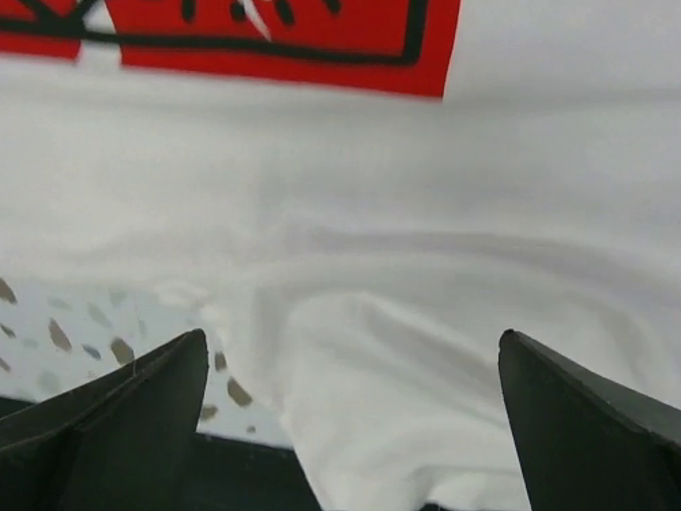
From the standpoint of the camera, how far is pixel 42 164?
263 millimetres

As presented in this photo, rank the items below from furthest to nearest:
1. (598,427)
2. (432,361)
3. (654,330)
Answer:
(432,361) → (654,330) → (598,427)

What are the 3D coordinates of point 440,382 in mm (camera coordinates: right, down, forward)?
(49, 62, 259)

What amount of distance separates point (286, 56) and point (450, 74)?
0.209 ft

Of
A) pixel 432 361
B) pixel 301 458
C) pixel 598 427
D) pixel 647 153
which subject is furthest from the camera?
pixel 301 458

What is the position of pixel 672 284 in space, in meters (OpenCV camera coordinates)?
(0.135, 0.012, 0.212)

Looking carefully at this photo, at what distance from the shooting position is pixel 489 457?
0.886 ft

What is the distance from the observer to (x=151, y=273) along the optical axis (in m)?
0.27

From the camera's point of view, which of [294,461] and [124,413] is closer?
[124,413]

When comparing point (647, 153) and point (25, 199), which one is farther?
point (25, 199)

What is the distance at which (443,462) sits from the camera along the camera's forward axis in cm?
27.9

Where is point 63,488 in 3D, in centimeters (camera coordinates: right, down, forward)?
(-3.9, 3.3, 7.5)

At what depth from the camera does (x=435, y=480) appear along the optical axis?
28.2 centimetres

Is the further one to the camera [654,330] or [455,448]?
[455,448]

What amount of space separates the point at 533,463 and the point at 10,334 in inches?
12.34

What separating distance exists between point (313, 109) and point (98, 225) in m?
0.13

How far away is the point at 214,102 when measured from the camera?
22.9 cm

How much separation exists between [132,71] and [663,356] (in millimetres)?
259

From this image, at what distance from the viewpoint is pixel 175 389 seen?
120mm

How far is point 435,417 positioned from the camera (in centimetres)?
26.8

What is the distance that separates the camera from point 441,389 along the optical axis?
260 millimetres

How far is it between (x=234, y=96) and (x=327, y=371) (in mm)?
139

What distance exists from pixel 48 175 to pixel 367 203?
6.23 inches
